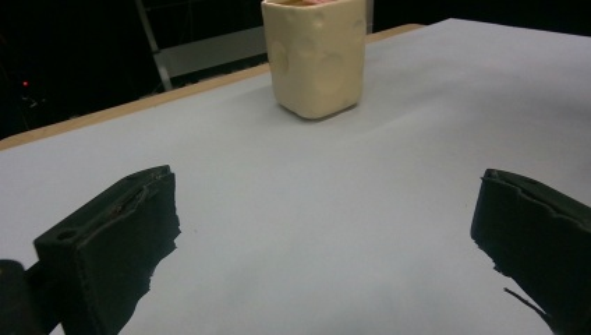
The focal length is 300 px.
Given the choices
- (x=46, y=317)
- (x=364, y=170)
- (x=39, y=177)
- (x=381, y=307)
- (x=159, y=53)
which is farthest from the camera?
(x=159, y=53)

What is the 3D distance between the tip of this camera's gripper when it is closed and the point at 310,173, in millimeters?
139

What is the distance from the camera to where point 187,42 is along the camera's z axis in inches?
63.22

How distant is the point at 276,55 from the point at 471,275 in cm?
25.3

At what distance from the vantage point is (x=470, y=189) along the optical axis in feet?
0.728

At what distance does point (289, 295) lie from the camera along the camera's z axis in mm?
168

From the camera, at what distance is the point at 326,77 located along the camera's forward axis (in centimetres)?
29.3

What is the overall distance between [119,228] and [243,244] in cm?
13.9

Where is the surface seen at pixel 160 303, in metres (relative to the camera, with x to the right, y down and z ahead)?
(-0.076, 0.077, 0.171)

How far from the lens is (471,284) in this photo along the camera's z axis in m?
0.164

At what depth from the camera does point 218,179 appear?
25.8cm

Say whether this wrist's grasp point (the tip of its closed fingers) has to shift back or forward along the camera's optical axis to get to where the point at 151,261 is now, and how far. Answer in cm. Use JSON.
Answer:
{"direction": "back", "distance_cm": 3.7}

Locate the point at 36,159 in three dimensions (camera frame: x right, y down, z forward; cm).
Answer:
(-26.8, -0.8, 31.1)

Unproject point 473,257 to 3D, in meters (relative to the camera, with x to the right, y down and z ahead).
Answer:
(0.105, 0.053, 0.177)

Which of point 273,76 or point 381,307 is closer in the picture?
point 381,307

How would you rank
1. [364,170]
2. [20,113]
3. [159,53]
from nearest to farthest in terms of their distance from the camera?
[364,170], [20,113], [159,53]

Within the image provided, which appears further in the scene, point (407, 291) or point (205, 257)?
point (205, 257)

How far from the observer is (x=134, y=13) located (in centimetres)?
140.3

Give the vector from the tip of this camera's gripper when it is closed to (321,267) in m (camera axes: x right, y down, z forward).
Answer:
(0.006, 0.052, 0.067)

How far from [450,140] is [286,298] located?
8.12 inches

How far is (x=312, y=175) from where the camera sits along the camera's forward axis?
25.1 cm

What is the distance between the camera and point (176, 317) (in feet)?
0.536

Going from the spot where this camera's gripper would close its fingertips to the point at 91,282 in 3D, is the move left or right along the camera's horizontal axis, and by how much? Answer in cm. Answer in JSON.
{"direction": "left", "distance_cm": 4.9}

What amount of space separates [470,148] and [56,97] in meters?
1.812

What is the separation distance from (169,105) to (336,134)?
0.232 meters

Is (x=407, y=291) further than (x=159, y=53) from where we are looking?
No

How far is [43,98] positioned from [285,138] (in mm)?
1684
